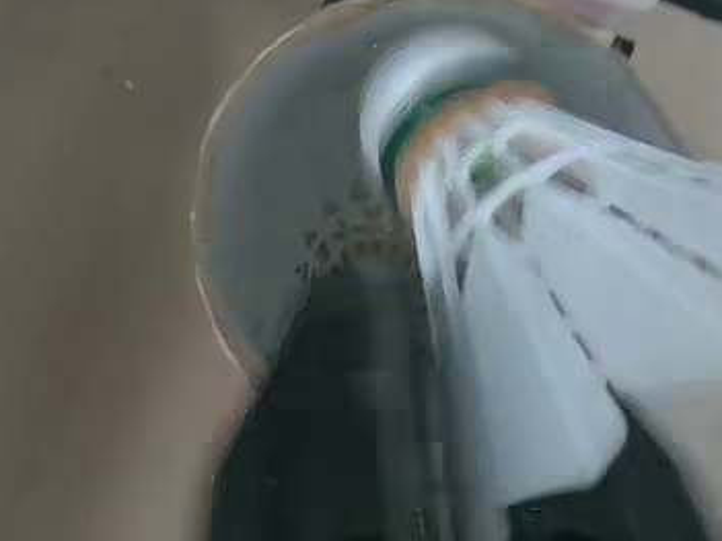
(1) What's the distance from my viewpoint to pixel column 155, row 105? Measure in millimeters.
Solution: 261 mm
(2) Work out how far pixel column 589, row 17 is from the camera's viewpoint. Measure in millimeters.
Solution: 140 mm
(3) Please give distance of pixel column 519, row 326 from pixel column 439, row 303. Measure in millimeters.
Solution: 9 mm
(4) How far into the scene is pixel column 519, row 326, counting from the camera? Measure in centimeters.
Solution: 6.5 cm
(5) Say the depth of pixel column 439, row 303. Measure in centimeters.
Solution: 7.2 cm
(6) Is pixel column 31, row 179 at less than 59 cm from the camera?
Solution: yes
